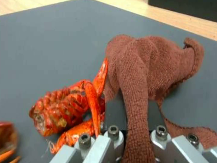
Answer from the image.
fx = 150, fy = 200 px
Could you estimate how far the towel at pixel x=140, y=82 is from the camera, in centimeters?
About 11.6 centimeters.
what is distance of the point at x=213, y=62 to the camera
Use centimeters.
About 23.3 centimeters.
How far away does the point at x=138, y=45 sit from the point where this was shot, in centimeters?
About 14.2 centimeters.
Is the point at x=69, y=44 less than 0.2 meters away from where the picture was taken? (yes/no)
No.
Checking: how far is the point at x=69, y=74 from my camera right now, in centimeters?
About 21.6 centimeters.
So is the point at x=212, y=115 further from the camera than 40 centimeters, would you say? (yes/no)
No.
